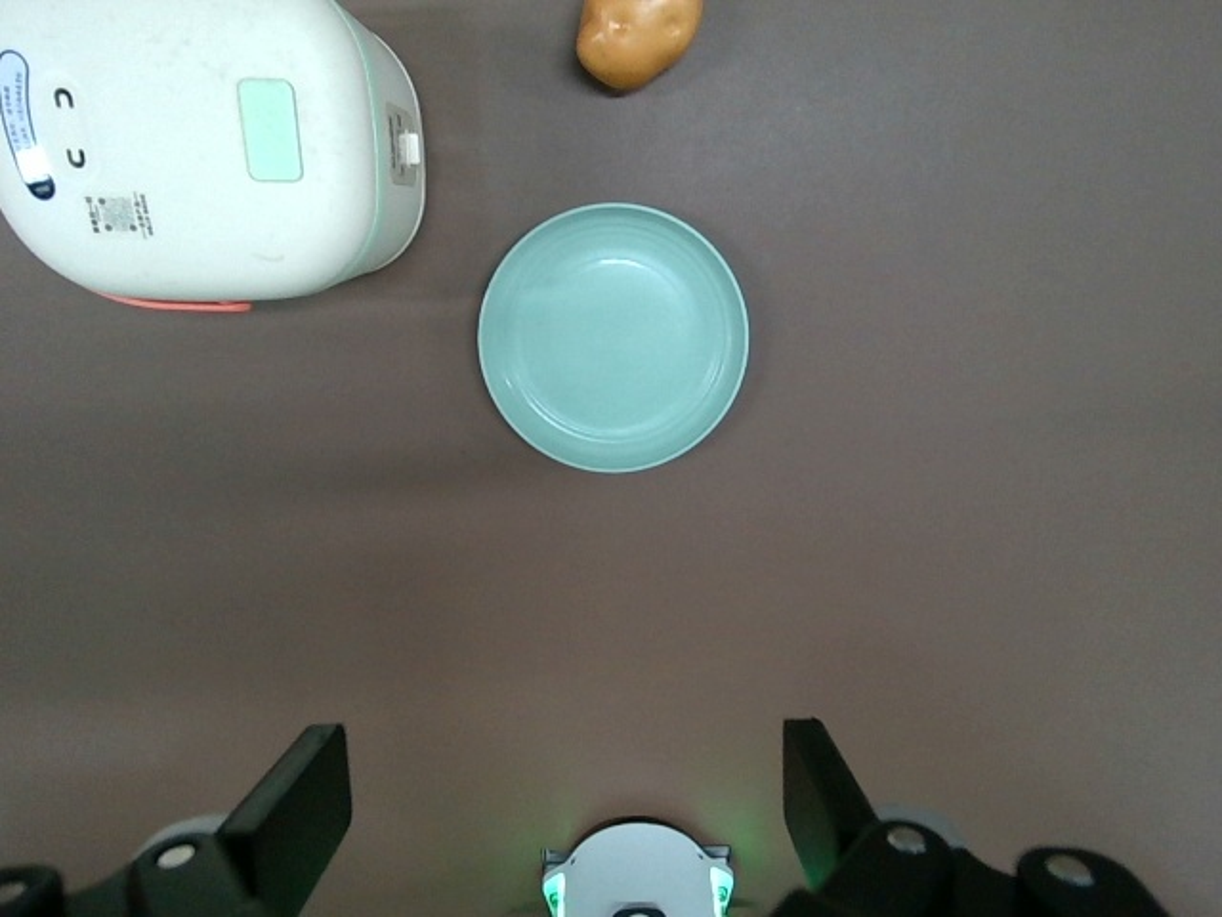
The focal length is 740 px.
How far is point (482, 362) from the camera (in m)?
0.544
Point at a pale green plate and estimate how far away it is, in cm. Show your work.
Position in the image: (611, 339)
Opposite edges: (478, 338), (749, 338)
Size in the image = 749 - 478 = 271 px
Actual size ~ 19.9 cm
Depth = focal length * actual size / size in the image = 740 * 19.9 / 271 = 54.3 cm
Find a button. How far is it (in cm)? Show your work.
Position in the image: (273, 130)
Opposite edges: (243, 133), (297, 127)
Size in the image = sqrt((297 - 243)**2 + (133 - 127)**2) = 54 px
Actual size ~ 2.5 cm
Depth = focal length * actual size / size in the image = 740 * 2.5 / 54 = 34.3 cm
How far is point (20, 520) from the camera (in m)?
0.602
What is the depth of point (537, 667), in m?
0.648
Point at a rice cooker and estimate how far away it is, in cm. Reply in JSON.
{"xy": [193, 155], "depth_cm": 34.6}
